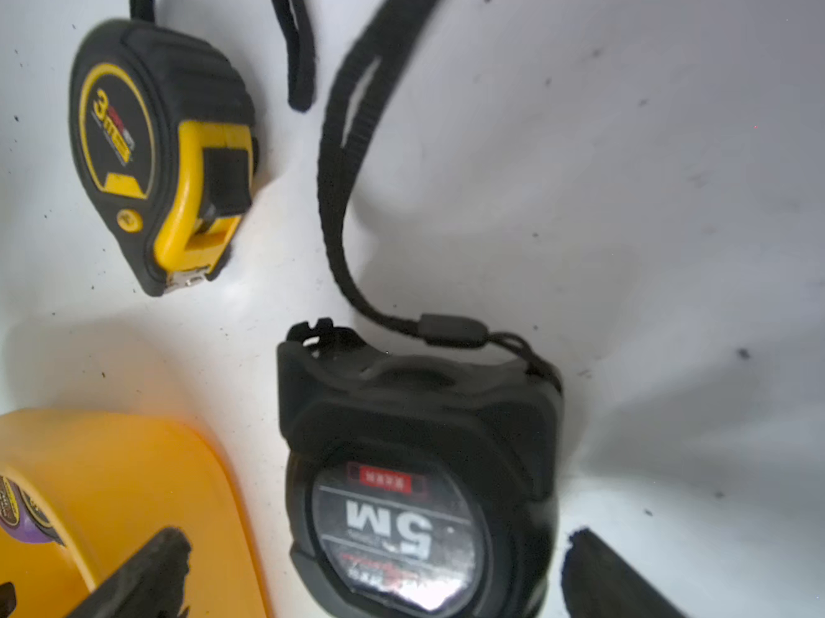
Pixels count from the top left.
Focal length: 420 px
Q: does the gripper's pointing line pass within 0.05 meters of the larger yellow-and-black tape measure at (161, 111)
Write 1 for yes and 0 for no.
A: 0
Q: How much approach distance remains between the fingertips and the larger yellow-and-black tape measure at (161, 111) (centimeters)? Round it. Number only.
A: 6
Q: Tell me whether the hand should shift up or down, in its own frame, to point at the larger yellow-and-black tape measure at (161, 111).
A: up
